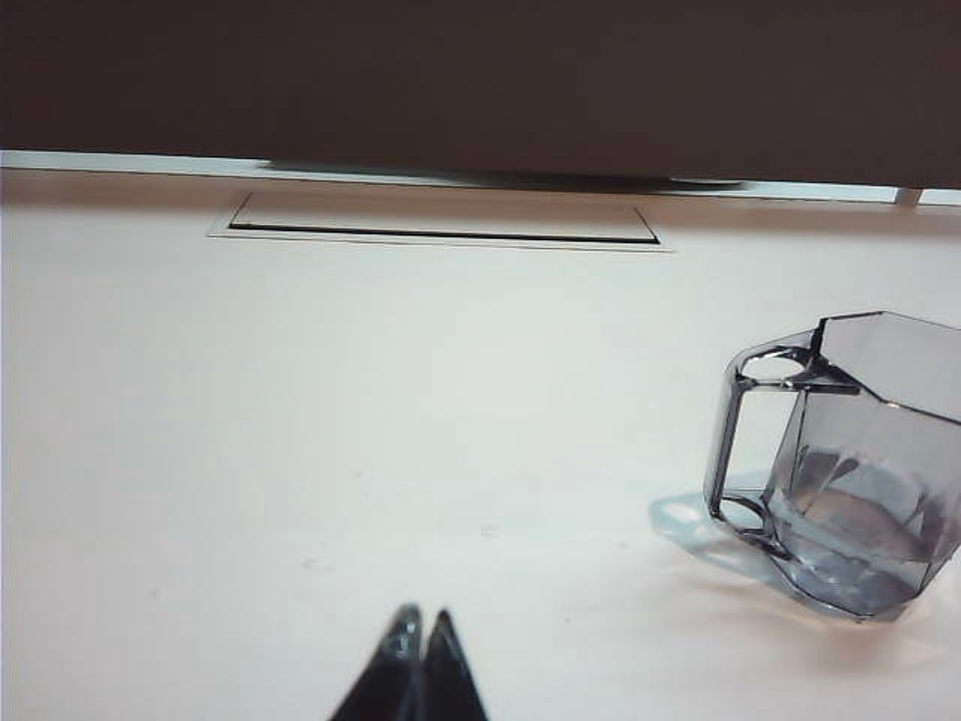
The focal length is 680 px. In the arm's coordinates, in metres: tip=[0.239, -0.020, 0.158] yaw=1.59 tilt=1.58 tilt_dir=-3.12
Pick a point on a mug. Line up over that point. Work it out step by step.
Mug: pixel (856, 509)
Going straight down, the gripper lands: below the image
Offset right in the image ≈ 0.145 m
Offset up in the image ≈ 0.131 m
Image right, in the arm's axes = (cos(yaw), sin(yaw)) = (cos(1.59), sin(1.59)) = (-0.019, 1.000)
Image up, in the arm's axes = (-sin(yaw), cos(yaw)) = (-1.000, -0.019)
Move = offset right × image right + offset up × image up = 0.145 × (-0.019, 1.000) + 0.131 × (-1.000, -0.019) = (-0.134, 0.143) m
New position = tip + move = (0.239, -0.020) + (-0.134, 0.143) = (0.105, 0.123) m
Length of the move = √((-0.134)² + 0.143²) = 0.196 m
Lined up to begin with (within 0.02 m)? 0.196 ≥ 0.02, so no
